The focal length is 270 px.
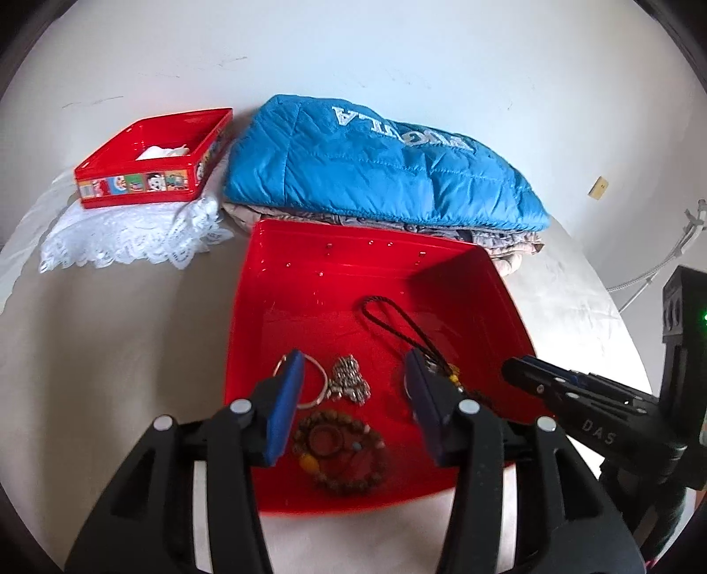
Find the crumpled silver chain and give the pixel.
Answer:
[349, 385]

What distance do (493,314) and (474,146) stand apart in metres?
0.291

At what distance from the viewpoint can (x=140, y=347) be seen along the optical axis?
0.627ft

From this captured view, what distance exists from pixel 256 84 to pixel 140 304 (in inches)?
17.14

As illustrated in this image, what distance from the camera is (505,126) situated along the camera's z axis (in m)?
0.487

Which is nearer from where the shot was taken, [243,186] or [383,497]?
[383,497]

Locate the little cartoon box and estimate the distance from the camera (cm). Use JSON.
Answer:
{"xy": [150, 170], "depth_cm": 25.0}

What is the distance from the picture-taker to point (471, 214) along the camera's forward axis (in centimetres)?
31.4

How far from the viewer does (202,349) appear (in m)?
0.211

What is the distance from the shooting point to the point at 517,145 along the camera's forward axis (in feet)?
1.719

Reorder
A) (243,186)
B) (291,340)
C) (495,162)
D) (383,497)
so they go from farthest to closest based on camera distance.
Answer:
(495,162)
(243,186)
(291,340)
(383,497)

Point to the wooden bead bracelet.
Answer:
[340,455]

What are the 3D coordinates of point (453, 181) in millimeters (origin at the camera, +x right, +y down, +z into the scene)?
(125, -139, 308)

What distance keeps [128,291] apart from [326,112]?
13.27 inches

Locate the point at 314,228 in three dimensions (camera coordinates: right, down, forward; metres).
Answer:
(-0.038, -0.058, 0.249)

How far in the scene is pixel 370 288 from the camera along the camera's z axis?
0.986 ft

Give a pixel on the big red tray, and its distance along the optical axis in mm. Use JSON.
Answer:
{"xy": [283, 274], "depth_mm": 283}

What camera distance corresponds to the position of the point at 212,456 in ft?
0.172

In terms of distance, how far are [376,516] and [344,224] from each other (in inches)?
11.57

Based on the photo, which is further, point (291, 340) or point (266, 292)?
point (266, 292)

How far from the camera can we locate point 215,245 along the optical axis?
290mm

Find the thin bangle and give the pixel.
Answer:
[315, 389]
